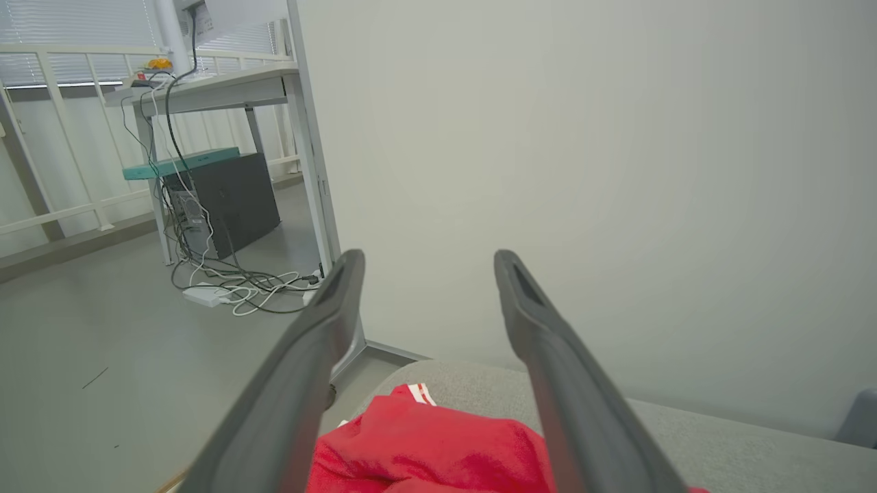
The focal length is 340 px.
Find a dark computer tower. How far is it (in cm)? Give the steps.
Pixel: (229, 183)
Edges: (212, 163), (236, 251)
Size in the image = √((236 - 212)² + (251 - 163)²) = 91 px
Physical size ≈ 44.8 cm
Depth = focal length × physical size / size in the image = 340 × 44.8 / 91 = 167.4 cm
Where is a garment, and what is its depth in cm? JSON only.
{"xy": [418, 446], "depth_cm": 21.2}
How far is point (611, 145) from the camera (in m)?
0.492
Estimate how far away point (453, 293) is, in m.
0.722
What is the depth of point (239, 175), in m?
1.713
